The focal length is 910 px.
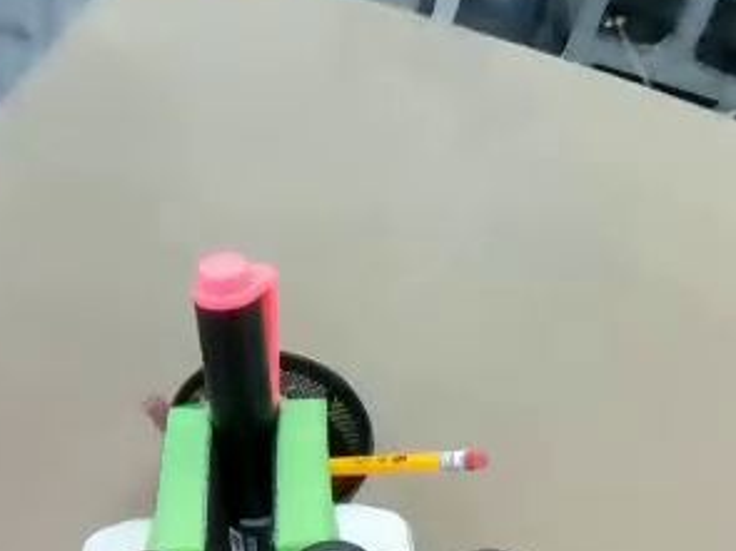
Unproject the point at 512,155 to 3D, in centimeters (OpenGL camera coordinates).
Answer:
(11.1, 9.0, -68.0)

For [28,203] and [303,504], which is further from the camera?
[28,203]

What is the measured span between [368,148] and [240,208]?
0.116m

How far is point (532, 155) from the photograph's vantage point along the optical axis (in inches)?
26.97

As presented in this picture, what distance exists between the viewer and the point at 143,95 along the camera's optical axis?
0.633m

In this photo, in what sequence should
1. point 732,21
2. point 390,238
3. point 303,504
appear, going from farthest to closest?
point 732,21, point 390,238, point 303,504

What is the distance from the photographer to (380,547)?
123 mm

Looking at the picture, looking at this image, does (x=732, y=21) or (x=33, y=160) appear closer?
(x=33, y=160)

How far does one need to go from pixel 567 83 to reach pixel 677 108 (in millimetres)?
109

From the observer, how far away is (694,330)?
0.595 metres

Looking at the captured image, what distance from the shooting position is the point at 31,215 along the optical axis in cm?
53.5

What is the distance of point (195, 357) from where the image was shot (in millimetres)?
495

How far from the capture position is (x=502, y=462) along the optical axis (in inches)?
19.37

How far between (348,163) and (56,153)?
0.661 feet

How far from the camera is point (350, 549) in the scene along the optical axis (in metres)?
0.111

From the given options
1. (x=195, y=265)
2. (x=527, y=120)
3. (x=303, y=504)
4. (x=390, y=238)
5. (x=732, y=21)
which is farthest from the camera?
(x=732, y=21)

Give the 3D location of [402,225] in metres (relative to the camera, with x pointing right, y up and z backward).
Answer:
(0.024, 0.033, -0.601)

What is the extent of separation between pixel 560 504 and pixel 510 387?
7.9 cm

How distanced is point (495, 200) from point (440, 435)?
0.679 ft

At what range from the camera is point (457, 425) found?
0.502 meters

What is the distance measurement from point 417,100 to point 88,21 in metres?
0.273

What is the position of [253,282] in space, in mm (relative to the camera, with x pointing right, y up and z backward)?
(-17, -1, -133)

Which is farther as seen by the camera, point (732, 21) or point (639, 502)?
point (732, 21)
